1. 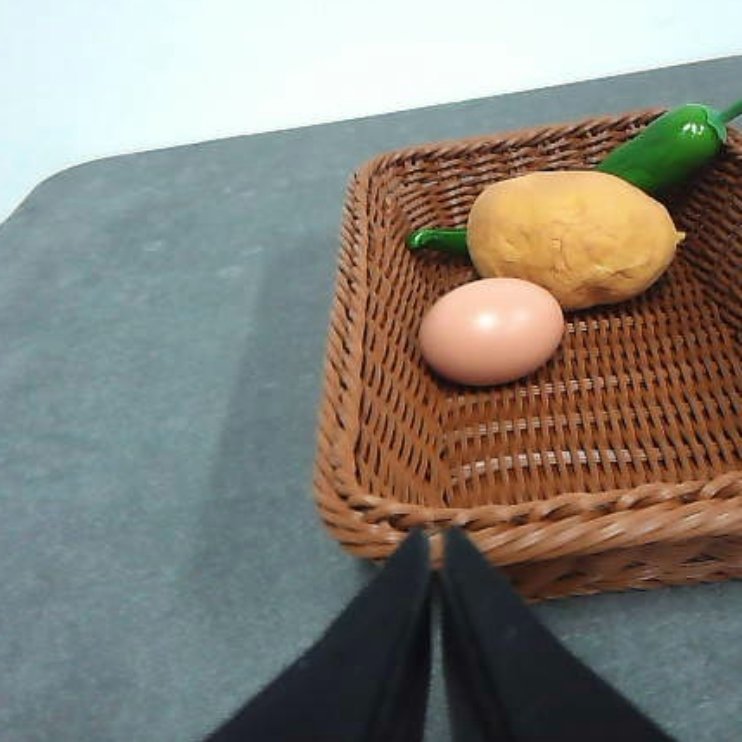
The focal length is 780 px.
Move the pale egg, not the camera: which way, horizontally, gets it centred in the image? Left
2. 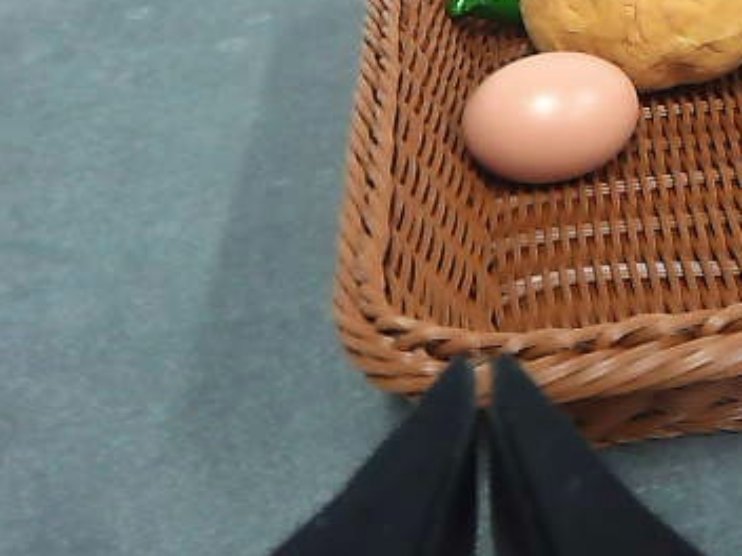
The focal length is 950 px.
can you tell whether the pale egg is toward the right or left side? Right
